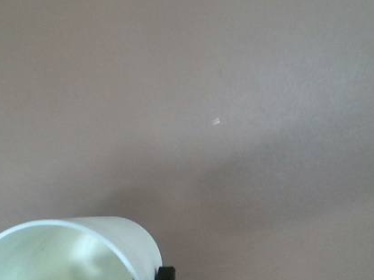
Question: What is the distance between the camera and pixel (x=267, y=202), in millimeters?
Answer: 282

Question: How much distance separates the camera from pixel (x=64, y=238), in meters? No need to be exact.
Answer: 0.20

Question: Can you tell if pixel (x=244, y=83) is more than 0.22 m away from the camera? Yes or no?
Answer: yes

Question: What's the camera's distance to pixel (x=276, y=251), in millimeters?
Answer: 281

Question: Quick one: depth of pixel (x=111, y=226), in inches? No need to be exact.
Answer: 8

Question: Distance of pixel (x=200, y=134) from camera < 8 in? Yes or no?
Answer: no

